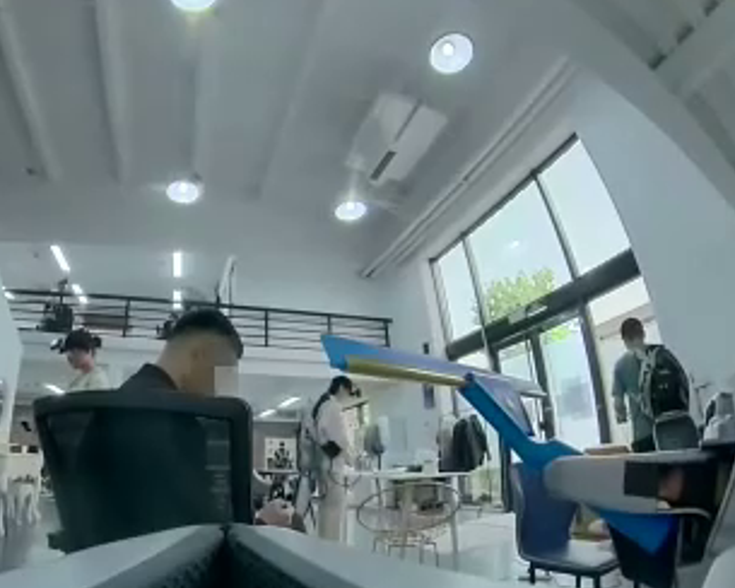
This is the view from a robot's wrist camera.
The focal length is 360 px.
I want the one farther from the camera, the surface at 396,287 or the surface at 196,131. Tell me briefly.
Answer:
I think the surface at 396,287.
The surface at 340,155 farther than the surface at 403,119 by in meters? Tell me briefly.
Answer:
About 0.91 m.
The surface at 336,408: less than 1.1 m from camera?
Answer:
No.
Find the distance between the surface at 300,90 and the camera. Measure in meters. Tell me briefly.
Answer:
Close to 5.35 m.
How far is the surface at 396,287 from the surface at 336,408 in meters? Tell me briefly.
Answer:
roughly 5.35 m
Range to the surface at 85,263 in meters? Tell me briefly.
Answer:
The depth is 5.42 m.
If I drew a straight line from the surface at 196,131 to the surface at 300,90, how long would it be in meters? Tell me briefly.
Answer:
Looks like 1.79 m.
